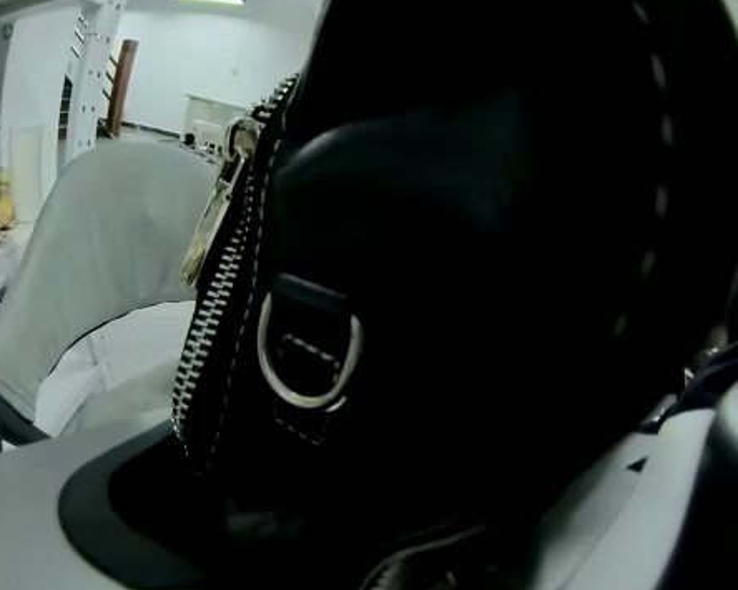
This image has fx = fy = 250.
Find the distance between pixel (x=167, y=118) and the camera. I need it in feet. 8.2
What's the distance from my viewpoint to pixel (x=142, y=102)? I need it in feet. 7.2
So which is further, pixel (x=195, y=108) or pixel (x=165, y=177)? pixel (x=195, y=108)
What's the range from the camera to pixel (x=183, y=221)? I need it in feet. 1.1
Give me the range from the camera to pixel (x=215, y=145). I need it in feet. 9.0
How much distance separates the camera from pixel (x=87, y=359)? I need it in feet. 1.3
